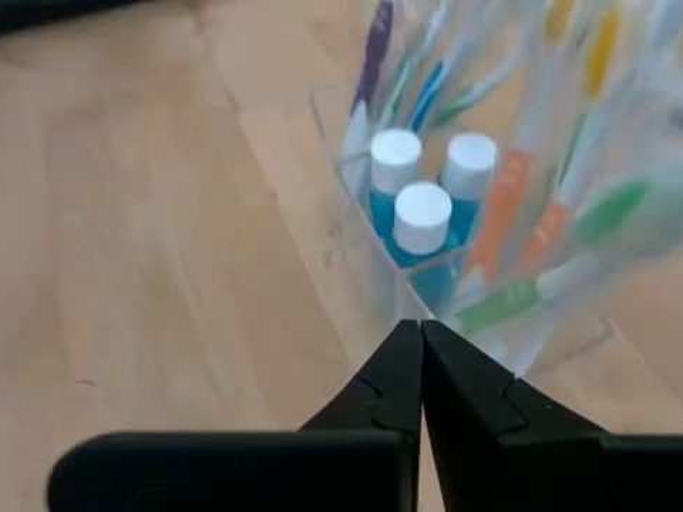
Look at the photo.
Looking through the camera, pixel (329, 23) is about 431 mm away.
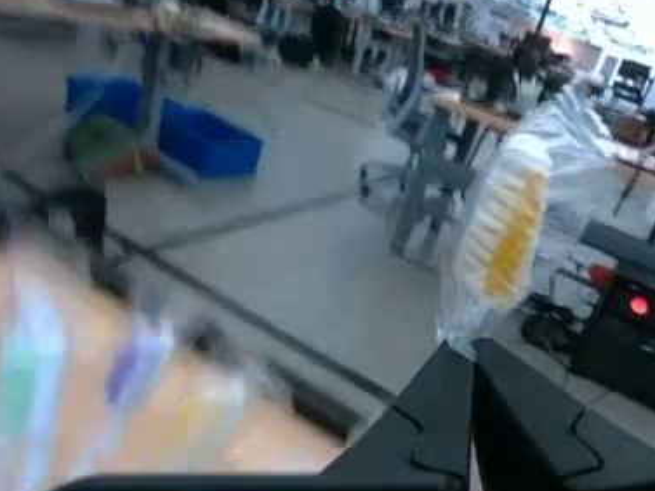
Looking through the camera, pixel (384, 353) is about 2010 mm away.
